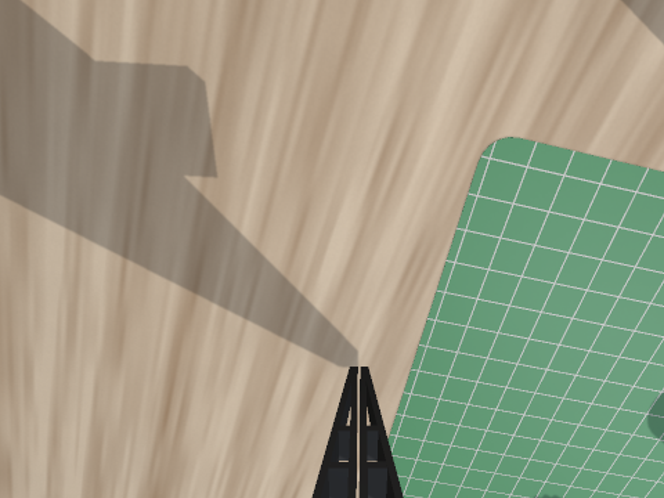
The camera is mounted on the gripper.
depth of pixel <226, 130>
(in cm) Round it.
I'd estimate 12 centimetres.
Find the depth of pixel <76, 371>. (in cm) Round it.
Maybe 16 centimetres.
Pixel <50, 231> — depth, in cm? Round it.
The depth is 13 centimetres.
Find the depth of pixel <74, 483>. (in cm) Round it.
It's roughly 18 centimetres from the lens.
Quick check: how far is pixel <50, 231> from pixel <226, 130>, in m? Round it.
I'd say 0.06 metres.
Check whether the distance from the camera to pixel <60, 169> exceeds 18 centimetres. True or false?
false
